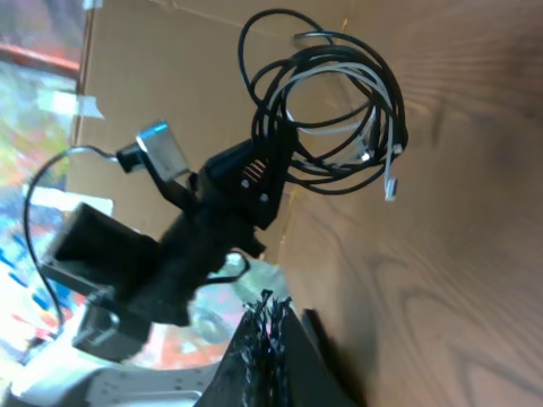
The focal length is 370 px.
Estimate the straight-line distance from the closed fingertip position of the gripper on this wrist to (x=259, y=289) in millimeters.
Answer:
1047

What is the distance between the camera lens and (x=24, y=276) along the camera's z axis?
1000 millimetres

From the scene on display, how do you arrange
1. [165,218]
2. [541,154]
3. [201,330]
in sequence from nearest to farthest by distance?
[541,154]
[165,218]
[201,330]

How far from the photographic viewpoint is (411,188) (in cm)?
48.7

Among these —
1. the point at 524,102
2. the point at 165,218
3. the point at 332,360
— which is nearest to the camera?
the point at 524,102

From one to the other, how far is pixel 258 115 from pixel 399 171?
29.3 centimetres

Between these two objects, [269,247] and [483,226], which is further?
[269,247]

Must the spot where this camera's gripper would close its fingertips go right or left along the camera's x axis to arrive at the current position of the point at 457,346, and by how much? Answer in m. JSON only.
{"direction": "right", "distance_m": 0.181}

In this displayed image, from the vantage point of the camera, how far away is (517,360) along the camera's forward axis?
293mm

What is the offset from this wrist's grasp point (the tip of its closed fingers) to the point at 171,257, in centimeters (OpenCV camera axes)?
(-7.9, 1.0, 20.7)

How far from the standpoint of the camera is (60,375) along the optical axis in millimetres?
388

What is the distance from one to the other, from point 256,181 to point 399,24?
487 millimetres

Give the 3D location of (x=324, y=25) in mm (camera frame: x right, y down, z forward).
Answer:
(130, -443, 913)

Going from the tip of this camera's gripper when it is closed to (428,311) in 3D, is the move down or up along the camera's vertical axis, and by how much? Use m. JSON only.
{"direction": "down", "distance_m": 0.083}

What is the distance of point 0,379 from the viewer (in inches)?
42.37

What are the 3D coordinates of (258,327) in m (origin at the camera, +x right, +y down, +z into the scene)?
(-0.003, 0.028, 0.084)

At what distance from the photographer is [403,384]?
16.44 inches

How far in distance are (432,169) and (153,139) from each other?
13.32 inches

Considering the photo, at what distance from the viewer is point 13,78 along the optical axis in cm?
84.7

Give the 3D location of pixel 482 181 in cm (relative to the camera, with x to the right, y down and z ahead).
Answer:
(20.8, -2.2, 37.0)

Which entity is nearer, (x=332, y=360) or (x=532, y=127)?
(x=532, y=127)

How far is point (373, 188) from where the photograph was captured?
1.936ft

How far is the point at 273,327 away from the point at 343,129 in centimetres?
72.3

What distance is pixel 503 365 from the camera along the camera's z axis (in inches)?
11.97

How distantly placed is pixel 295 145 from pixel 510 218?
19.9 centimetres

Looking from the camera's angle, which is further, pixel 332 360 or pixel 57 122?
pixel 57 122

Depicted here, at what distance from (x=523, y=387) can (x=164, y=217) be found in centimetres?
87.3
